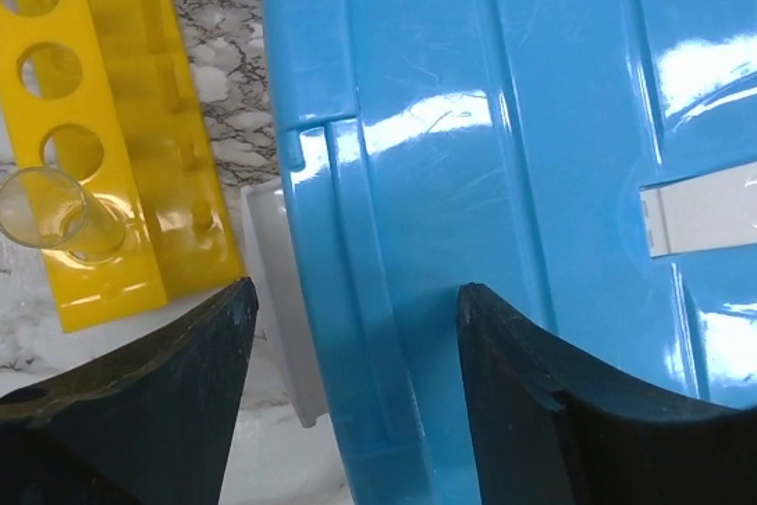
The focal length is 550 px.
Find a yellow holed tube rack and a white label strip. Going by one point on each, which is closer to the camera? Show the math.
Yellow holed tube rack: pixel (86, 96), depth ≈ 20.9 cm
White label strip: pixel (734, 214), depth ≈ 15.9 cm
Depths: 15.9 < 20.9
Closer to the camera: white label strip
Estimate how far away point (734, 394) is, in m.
0.16
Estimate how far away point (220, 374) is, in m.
0.12
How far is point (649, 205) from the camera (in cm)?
15.6
